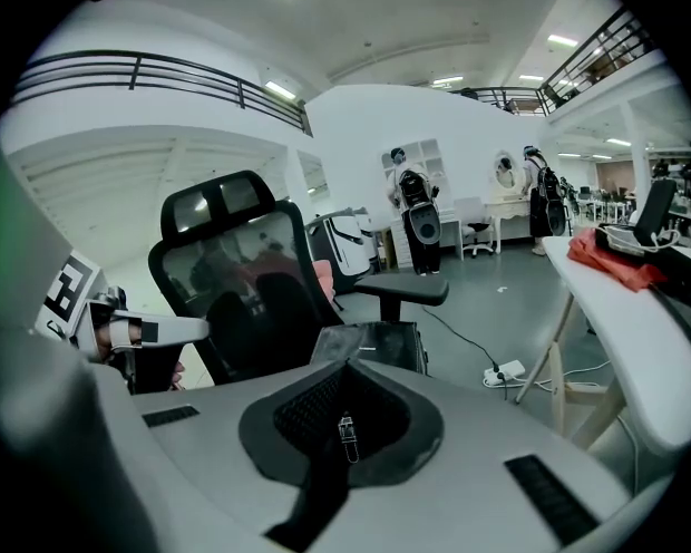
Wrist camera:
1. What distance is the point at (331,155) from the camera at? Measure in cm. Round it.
275 cm
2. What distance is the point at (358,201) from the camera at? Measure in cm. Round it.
278 cm
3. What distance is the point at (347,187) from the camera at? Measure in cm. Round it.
281 cm
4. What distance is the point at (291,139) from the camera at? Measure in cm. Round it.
226 cm
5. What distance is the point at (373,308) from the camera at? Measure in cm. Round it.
172 cm
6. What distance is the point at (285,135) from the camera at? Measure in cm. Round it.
215 cm
